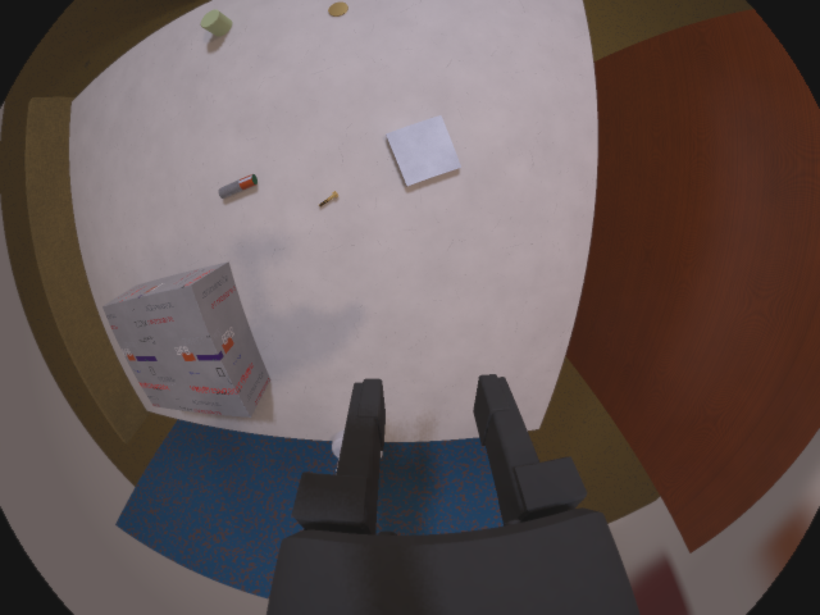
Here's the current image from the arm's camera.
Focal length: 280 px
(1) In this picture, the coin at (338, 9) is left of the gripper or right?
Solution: left
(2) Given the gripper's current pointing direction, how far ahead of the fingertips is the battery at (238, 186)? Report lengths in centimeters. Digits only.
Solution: 19.5
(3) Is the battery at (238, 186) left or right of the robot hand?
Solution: left
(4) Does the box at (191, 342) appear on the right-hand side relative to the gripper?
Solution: no
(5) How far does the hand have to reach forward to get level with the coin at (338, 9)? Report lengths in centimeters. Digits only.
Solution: 21.1
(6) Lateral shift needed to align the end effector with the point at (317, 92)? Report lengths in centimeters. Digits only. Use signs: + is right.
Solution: -10.7
